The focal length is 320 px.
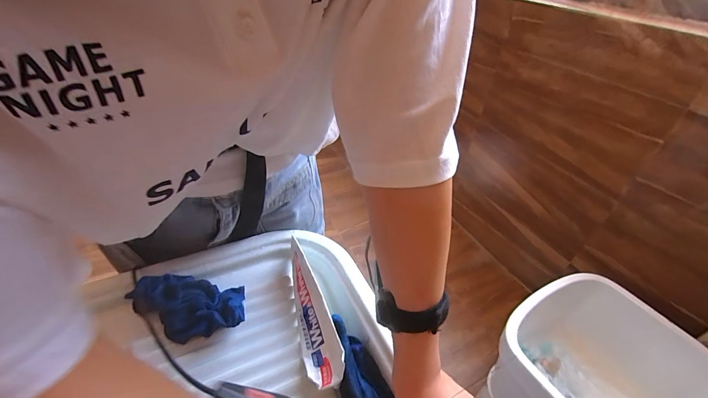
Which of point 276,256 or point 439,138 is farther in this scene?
point 276,256

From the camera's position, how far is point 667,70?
79.3cm

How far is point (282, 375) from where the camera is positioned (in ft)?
1.22

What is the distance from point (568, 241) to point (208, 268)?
4.024 ft

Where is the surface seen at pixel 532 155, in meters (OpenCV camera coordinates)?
(0.670, -0.165, 1.187)

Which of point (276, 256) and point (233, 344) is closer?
point (233, 344)

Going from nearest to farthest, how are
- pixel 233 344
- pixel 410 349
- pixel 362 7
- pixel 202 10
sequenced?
pixel 202 10 → pixel 362 7 → pixel 410 349 → pixel 233 344

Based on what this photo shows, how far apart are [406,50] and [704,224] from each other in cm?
110.3

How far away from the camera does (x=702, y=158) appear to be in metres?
0.81

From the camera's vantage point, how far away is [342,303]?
429 millimetres

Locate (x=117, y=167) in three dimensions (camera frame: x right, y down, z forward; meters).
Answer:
(-0.140, -0.019, 0.187)

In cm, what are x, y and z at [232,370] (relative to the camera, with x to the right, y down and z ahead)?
(-14.1, 20.0, 36.9)

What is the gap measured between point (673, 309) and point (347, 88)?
125.8 centimetres

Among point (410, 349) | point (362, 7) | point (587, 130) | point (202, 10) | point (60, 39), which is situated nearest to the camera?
point (60, 39)

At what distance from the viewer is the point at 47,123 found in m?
0.15

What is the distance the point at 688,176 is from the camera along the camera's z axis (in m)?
0.84

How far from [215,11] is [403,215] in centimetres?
17.4

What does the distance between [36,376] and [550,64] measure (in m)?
1.34

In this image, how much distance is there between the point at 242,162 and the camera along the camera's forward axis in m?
0.36

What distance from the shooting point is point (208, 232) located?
1.426ft

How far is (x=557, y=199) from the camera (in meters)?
1.16

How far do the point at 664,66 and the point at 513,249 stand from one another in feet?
2.64
